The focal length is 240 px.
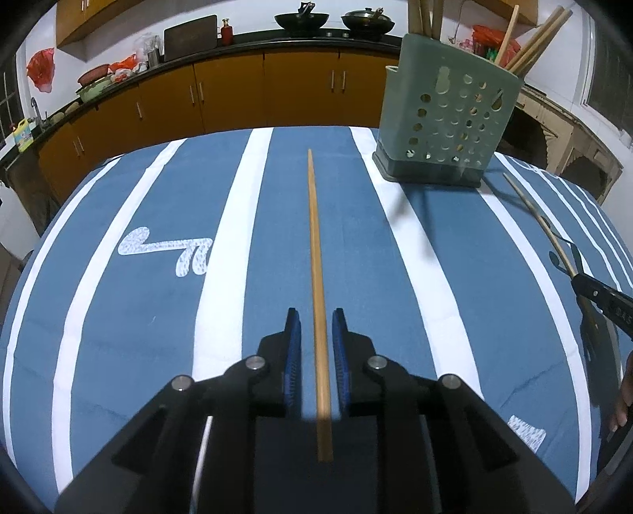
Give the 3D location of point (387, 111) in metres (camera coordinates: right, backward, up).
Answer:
(0.067, -0.190, 0.136)

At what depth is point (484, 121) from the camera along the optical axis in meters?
0.164

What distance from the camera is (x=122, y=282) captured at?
13.9cm

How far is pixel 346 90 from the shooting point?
1.070 m

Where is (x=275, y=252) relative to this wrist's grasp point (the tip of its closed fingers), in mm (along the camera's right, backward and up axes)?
(-26, -31, 39)

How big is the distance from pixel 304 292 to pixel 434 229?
0.385 feet

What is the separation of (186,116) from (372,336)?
150.2 cm

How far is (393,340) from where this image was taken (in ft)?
0.405

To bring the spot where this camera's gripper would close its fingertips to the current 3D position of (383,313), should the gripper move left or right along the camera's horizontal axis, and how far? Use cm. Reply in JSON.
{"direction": "right", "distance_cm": 4.0}

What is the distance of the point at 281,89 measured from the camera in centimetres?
104.8

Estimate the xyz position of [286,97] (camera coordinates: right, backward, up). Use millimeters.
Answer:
(-158, -1089, 855)

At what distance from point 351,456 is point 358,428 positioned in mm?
15

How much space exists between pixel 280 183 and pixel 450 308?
0.172 metres

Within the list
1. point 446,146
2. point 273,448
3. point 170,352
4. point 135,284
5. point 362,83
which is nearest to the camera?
point 273,448

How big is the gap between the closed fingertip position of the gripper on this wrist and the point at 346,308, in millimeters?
20

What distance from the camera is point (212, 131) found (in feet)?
3.917

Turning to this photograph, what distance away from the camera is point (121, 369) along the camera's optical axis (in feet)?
0.328

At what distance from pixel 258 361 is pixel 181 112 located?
4.943ft

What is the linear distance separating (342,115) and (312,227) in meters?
1.287

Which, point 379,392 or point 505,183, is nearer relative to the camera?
point 379,392

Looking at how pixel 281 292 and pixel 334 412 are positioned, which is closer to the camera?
pixel 334 412

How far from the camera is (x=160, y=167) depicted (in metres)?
0.242

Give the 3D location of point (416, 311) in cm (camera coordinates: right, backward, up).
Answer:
(6.0, -13.5, -3.2)

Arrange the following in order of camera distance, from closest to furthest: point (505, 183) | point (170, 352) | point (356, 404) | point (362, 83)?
1. point (356, 404)
2. point (170, 352)
3. point (505, 183)
4. point (362, 83)

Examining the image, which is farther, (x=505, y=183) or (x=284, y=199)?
(x=505, y=183)

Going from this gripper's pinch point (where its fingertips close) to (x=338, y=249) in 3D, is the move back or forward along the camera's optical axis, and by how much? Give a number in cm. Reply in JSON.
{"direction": "forward", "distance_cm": 3.3}

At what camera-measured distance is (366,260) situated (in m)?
0.159
